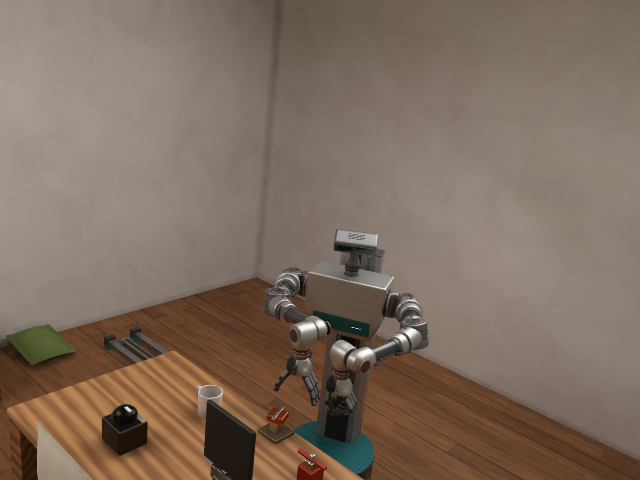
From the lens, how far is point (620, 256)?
3.448 m

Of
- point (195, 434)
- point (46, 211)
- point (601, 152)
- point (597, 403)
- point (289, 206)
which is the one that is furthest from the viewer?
point (289, 206)

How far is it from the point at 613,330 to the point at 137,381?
2.739m

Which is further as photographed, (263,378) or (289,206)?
(289,206)

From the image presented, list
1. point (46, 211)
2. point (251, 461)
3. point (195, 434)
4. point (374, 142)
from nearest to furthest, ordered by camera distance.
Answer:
point (251, 461) < point (195, 434) < point (46, 211) < point (374, 142)

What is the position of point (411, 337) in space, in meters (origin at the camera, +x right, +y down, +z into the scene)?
(0.321, 0.342, 2.109)

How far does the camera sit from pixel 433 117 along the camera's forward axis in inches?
162.03

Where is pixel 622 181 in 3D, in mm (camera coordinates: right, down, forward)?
(1697, -328, 3377)

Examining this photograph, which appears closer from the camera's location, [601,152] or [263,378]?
[601,152]

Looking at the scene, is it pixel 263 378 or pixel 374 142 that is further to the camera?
pixel 374 142

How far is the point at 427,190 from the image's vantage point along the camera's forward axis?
13.915 feet

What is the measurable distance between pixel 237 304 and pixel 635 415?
9.805 feet

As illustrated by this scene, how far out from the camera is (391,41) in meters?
4.243

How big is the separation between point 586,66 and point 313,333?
243.2cm

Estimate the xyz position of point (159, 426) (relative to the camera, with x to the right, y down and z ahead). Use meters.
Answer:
(-0.529, 0.614, 1.983)

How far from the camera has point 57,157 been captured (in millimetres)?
3911

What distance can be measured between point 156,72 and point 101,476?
3187 mm

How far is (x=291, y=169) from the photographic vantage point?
511.0cm

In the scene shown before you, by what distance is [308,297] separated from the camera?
8.722 feet

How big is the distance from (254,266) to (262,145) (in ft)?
3.706

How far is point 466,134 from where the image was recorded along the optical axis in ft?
13.028

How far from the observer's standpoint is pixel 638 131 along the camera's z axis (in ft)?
10.768

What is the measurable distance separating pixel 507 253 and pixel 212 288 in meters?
2.570
